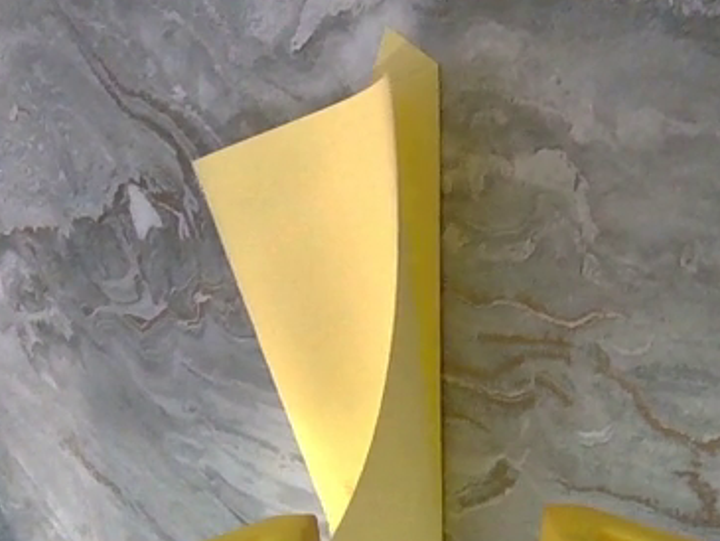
I'd like the distance from the camera to the surface at column 340, row 386. (in centimeters) Round it.
Answer:
19 cm
what is distance of the surface at column 608, row 466 to the camera
(in centimeters) Round it.
Answer:
14 cm
What's the length of the vector from the surface at column 340, row 386 to the surface at column 590, row 247? (in centimeters) Round it.
Answer:
9 cm
Is it the case that the surface at column 484, row 293 lies farther from the camera than the surface at column 576, row 160? Write 1 for yes and 0 for no.
Answer:
1
